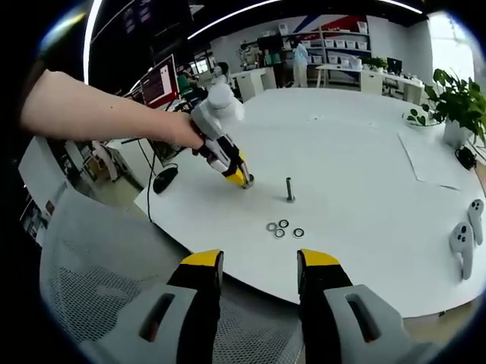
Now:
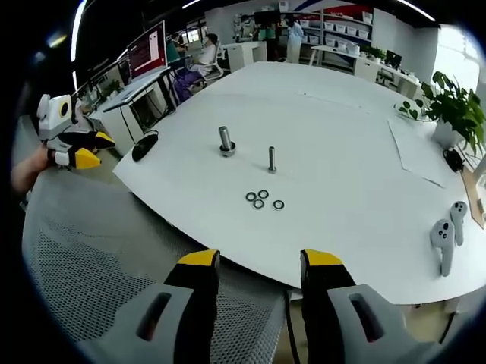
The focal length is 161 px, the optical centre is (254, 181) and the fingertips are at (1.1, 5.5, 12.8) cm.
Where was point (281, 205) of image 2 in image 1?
[301, 232]
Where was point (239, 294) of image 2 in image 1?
[260, 320]
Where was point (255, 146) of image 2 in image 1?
[273, 177]
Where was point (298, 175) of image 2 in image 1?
[315, 202]
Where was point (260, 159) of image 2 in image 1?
[279, 190]
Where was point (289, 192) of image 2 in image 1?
[308, 219]
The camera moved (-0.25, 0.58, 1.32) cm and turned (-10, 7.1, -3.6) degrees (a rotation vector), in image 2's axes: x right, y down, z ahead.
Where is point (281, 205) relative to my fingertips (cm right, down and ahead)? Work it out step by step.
In image 1: (301, 232)
Lens distortion: small
Corrected for the turn = (301, 232) rotated by (10, -7.1, 3.6) degrees = (276, 204)
Disparity in x = 276 - 281 = -5 px, too small to triangulate
Depth: about 26.6 cm
Right of the camera = (x - centre x) * depth / focal length = (281 - 254) * 26.6 / 161 = 4.5 cm
Down from the camera = (y - centre y) * depth / focal length = (205 - 181) * 26.6 / 161 = 4.0 cm
Offset = (right, down, depth) - fingertips = (4.5, 4.0, 26.6) - (1.1, 5.5, 12.8) = (3.4, -1.5, 13.8) cm
Between the fingers? no
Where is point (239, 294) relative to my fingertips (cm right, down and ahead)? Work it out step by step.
In image 1: (260, 320)
Lens distortion: too large to triangulate
Depth: about 18.4 cm
Right of the camera: about -2.1 cm
Down from the camera: about 16.0 cm
Offset = (right, down, depth) - fingertips = (-2.1, 16.0, 18.4) - (1.1, 5.5, 12.8) = (-3.2, 10.5, 5.6) cm
Between the fingers? no
